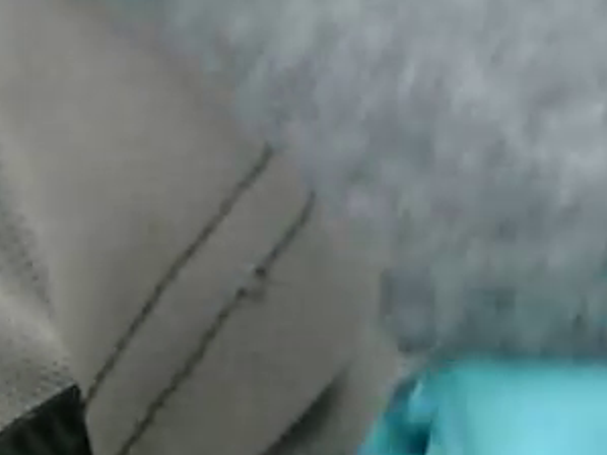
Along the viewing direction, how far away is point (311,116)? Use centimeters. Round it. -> About 12 cm
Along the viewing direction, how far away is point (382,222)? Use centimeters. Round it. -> About 13 cm
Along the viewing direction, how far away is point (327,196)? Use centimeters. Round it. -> About 13 cm
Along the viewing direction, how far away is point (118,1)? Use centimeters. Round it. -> About 11 cm
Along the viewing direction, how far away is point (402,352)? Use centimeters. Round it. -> About 14 cm
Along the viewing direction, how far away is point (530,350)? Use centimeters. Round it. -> About 14 cm
